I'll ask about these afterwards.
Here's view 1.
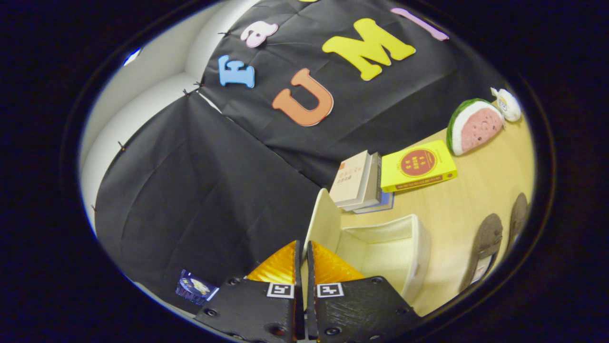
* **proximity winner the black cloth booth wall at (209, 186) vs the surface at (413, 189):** the surface at (413, 189)
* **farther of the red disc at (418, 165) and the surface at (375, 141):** the surface at (375, 141)
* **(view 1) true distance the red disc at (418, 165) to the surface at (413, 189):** 4.0 in
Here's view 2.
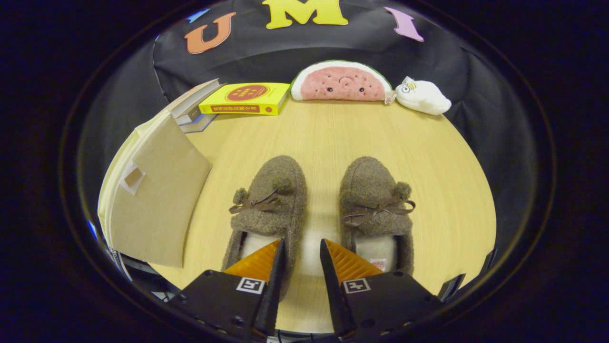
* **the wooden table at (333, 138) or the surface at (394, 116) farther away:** the surface at (394, 116)
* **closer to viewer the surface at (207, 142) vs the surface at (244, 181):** the surface at (244, 181)
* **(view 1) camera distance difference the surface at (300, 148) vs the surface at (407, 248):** 27.0 in
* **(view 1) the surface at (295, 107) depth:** 32.2 in
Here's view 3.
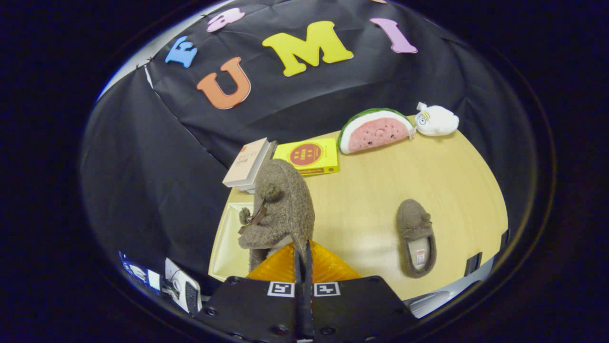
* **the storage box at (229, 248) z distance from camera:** 13.5 in
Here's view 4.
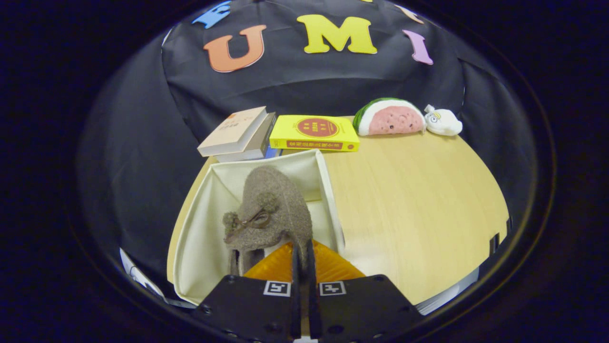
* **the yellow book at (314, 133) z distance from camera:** 17.5 in
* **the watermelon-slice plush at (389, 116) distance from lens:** 17.0 in
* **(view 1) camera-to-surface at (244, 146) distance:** 39.4 in
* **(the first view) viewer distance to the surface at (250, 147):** 39.9 in
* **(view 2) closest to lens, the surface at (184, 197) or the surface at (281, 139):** the surface at (184, 197)
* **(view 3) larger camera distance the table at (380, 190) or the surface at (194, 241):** the surface at (194, 241)
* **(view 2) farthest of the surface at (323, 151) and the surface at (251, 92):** the surface at (251, 92)
